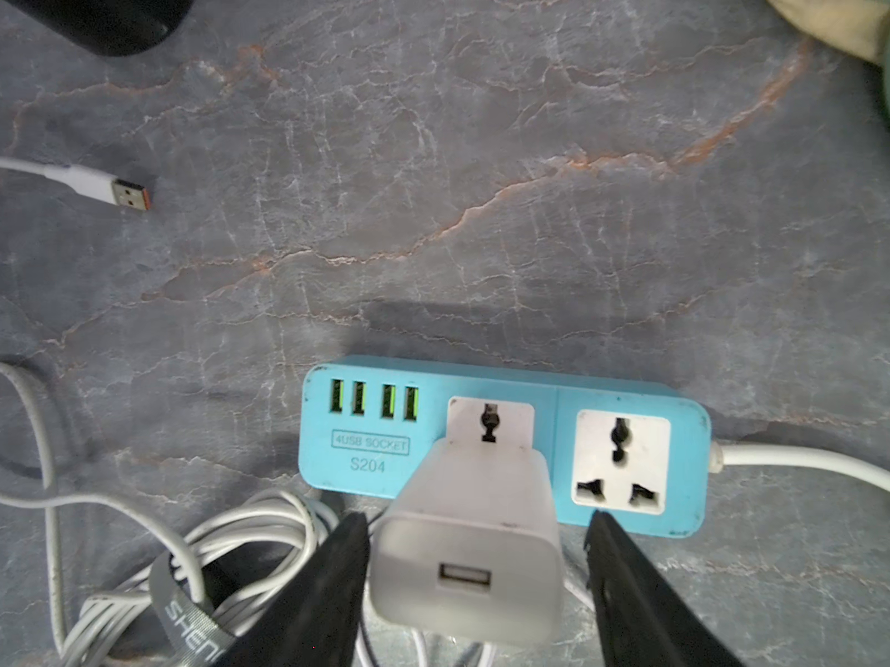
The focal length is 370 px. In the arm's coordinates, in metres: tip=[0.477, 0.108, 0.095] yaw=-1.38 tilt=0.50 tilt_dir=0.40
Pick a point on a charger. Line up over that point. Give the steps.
Charger: pixel (465, 575)
Where the gripper would land: (473, 540)
Error right in the picture ≈ 0.000 m
Error up in the picture ≈ -0.001 m
Picture right, in the arm's axes = (cos(yaw), sin(yaw)) = (cos(-1.38), sin(-1.38)) = (0.190, -0.982)
Picture up, in the arm's axes = (-sin(yaw), cos(yaw)) = (0.982, 0.190)
Move = error right × picture right + error up × picture up = 0.000 × (0.190, -0.982) + (-0.001) × (0.982, 0.190) = (-0.001, 0.000) m
Target = tip + move = (0.477, 0.108) + (-0.001, 0.000) = (0.476, 0.108) m
Distance to move = √((-0.001)² + 0.000²) = 0.001 m
Lined up before moving (within 0.02 m)? 0.001 < 0.02, so yes
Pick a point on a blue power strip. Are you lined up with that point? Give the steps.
Blue power strip: pixel (376, 401)
Where the gripper would land: (473, 540)
Error right in the picture ≈ -0.045 m
Error up in the picture ≈ 0.024 m
Picture right, in the arm's axes = (cos(yaw), sin(yaw)) = (cos(-1.38), sin(-1.38)) = (0.190, -0.982)
Picture up, in the arm's axes = (-sin(yaw), cos(yaw)) = (0.982, 0.190)
Move = error right × picture right + error up × picture up = -0.045 × (0.190, -0.982) + 0.024 × (0.982, 0.190) = (0.015, 0.049) m
Target = tip + move = (0.477, 0.108) + (0.015, 0.049) = (0.492, 0.157) m
Distance to move = √(0.015² + 0.049²) = 0.051 m
Lined up (within 0.02 m)? 0.051 ≥ 0.02, so no
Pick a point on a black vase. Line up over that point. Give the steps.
Black vase: pixel (109, 26)
Where the gripper would land: (473, 540)
Error right in the picture ≈ -0.183 m
Error up in the picture ≈ 0.186 m
Picture right, in the arm's axes = (cos(yaw), sin(yaw)) = (cos(-1.38), sin(-1.38)) = (0.190, -0.982)
Picture up, in the arm's axes = (-sin(yaw), cos(yaw)) = (0.982, 0.190)
Move = error right × picture right + error up × picture up = -0.183 × (0.190, -0.982) + 0.186 × (0.982, 0.190) = (0.148, 0.215) m
Target = tip + move = (0.477, 0.108) + (0.148, 0.215) = (0.625, 0.323) m
Distance to move = √(0.148² + 0.215²) = 0.261 m
Lined up before moving (within 0.02 m)? 0.261 ≥ 0.02, so no
